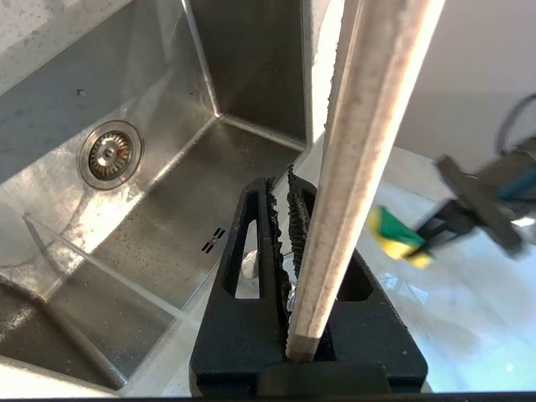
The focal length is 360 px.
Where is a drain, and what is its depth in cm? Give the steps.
Pixel: (110, 154)
Endpoints: (85, 180), (136, 129)
Span in the image = √((136 − 85)² + (180 − 129)²) = 72 px
Actual span ≈ 11.4 cm
Distance from the camera = focal length × actual span ÷ span in the image = 360 × 11.4 ÷ 72 = 57.0 cm
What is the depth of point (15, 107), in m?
0.420
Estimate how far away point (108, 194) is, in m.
0.593
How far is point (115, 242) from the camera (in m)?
0.614
